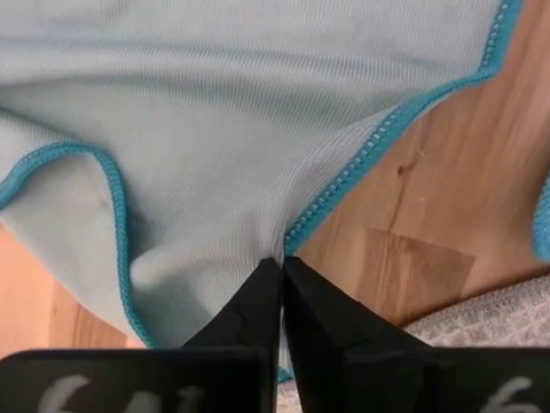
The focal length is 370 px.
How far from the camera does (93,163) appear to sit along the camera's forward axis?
157 mm

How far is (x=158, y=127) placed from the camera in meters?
0.15

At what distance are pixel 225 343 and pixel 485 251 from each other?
11.9 centimetres

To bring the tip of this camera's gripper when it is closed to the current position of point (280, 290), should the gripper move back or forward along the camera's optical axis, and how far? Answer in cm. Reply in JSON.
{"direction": "back", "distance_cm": 2.7}

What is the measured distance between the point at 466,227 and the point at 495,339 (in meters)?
0.04

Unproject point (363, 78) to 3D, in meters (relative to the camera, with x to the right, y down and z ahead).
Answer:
(0.031, -0.045, 0.133)

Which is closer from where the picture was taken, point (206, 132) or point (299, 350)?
point (299, 350)

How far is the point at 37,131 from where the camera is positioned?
0.508 ft

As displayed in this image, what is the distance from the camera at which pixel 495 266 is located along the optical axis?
0.14 meters

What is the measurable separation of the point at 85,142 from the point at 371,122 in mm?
119

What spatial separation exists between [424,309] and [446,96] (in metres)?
0.08

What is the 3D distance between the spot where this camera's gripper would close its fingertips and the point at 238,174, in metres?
0.05

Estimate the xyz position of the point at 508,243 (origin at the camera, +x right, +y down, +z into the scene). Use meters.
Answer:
(0.083, 0.013, 0.140)

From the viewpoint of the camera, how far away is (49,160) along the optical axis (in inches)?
6.22

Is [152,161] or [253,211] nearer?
[253,211]

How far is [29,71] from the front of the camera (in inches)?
5.78

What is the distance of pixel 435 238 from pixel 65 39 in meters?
0.17

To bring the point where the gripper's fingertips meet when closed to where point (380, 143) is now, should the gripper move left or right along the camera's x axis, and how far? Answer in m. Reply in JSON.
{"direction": "right", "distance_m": 0.034}

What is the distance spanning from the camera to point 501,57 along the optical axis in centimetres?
12.7

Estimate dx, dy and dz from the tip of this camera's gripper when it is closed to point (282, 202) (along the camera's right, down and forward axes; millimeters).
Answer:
(1, -22, 16)

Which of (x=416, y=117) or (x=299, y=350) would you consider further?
(x=416, y=117)

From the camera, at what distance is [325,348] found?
2.59 inches

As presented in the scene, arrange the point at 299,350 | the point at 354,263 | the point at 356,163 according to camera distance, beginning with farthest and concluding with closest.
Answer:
the point at 354,263, the point at 356,163, the point at 299,350

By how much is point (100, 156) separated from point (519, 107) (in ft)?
0.52

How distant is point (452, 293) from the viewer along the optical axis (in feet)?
0.48

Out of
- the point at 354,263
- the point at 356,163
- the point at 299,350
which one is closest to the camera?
the point at 299,350

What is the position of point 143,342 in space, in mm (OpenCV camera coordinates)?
(-59, 60, 160)
